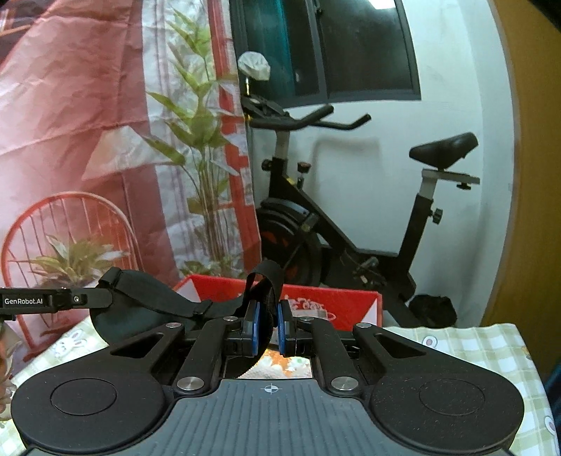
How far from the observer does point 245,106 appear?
0.911m

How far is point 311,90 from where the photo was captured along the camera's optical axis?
123.2 centimetres

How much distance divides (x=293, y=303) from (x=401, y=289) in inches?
28.45

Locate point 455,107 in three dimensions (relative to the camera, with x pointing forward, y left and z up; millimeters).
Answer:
(740, -755, 555)

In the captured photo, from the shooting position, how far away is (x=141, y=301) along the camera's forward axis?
226 millimetres

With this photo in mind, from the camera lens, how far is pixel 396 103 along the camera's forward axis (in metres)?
0.898

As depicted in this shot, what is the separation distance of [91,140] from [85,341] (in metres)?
0.486

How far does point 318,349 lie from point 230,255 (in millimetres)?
927

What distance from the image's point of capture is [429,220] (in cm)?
98.4

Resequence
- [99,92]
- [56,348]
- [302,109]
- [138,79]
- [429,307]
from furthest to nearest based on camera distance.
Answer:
[302,109]
[429,307]
[138,79]
[99,92]
[56,348]

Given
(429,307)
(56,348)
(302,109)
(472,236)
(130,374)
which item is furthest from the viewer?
(302,109)

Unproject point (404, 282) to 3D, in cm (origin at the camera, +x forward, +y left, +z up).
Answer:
(88.4, -51.2, -13.9)

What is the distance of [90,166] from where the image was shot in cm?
53.3

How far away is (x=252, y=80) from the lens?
1.302 m

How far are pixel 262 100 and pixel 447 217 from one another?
3.122 ft

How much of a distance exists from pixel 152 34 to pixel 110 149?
1.296ft

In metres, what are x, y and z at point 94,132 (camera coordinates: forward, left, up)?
(0.516, 0.444, 0.289)

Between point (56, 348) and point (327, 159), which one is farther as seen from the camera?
point (327, 159)

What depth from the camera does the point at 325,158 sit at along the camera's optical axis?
1.196 m

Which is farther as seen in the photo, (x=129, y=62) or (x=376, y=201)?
(x=376, y=201)

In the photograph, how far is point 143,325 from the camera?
21.8cm

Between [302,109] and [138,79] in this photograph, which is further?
[302,109]

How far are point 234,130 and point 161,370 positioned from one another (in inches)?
37.23
